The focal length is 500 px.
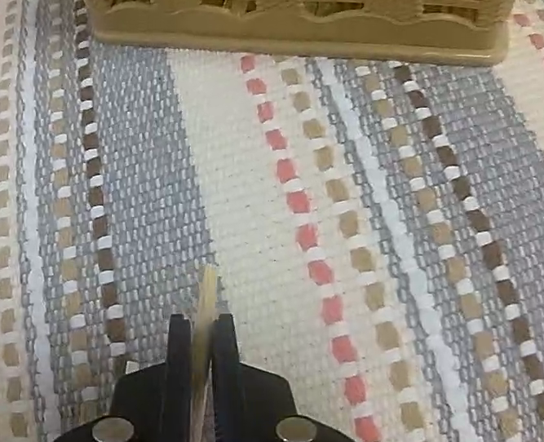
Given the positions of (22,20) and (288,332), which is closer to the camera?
(288,332)

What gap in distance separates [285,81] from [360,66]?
0.099 feet

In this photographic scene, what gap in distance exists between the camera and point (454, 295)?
15.0 centimetres

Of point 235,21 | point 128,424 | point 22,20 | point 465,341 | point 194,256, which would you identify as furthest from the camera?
point 22,20

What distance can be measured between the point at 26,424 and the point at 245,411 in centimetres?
10.1

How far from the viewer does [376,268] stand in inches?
6.16

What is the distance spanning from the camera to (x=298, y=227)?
0.17 metres

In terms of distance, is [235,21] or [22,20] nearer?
[235,21]

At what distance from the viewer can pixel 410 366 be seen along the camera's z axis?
0.14 m

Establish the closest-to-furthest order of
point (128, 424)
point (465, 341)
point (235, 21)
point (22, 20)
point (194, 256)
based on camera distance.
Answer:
point (128, 424)
point (465, 341)
point (194, 256)
point (235, 21)
point (22, 20)

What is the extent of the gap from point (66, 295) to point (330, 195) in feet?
0.32

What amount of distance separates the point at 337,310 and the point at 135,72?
12.8 cm

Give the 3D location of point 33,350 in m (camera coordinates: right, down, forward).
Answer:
(-0.081, 0.045, 0.155)

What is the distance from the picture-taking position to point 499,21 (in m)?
0.17

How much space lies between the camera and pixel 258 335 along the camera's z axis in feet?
0.50

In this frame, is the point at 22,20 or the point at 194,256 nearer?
the point at 194,256

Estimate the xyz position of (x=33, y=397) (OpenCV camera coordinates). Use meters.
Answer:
(-0.078, 0.060, 0.148)

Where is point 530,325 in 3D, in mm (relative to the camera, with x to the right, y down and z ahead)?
(84, 33, 144)

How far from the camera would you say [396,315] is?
15.0cm

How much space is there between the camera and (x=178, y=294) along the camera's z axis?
159 millimetres

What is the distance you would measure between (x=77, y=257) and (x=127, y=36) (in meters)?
0.10

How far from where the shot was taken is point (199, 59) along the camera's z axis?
0.653 feet

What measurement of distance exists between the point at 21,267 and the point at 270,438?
12.9cm
